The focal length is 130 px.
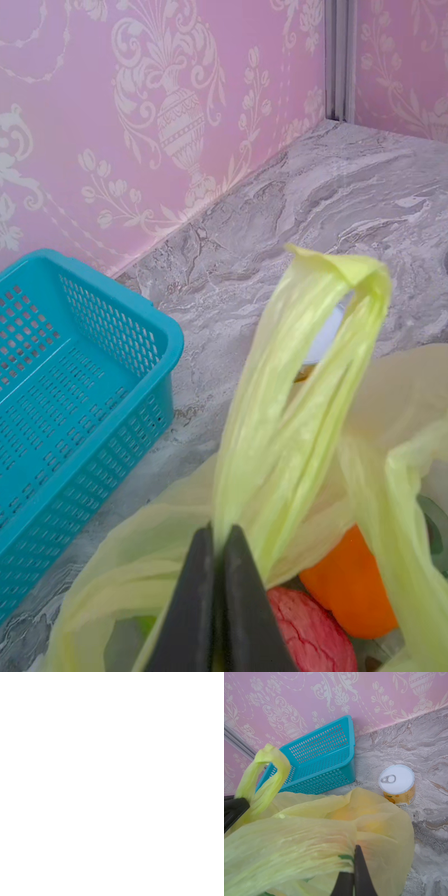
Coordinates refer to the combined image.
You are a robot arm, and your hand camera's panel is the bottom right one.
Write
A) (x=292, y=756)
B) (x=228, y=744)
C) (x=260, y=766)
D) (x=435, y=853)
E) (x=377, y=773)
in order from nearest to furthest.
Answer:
(x=260, y=766) → (x=435, y=853) → (x=377, y=773) → (x=292, y=756) → (x=228, y=744)

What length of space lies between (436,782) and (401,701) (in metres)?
0.326

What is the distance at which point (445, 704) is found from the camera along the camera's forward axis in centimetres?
40.1

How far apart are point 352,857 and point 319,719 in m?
0.572

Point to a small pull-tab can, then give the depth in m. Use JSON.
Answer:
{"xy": [398, 784], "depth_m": 0.249}

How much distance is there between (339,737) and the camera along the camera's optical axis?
51.2 cm

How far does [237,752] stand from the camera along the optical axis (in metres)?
0.746

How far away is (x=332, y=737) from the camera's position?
20.30 inches

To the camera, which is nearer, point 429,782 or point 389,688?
point 429,782

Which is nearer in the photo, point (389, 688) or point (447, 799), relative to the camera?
point (447, 799)

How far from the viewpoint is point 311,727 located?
0.594 m

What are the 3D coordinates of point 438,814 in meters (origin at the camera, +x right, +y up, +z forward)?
(0.209, -0.059, 0.233)

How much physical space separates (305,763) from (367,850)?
54.0 centimetres

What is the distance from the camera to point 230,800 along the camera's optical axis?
146 mm

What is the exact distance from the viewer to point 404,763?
1.124ft

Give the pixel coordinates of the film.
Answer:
(366,815)

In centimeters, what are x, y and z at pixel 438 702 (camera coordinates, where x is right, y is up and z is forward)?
(37.1, 27.6, 40.3)

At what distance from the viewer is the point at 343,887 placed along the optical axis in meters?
0.061

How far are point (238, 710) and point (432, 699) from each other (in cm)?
79.9
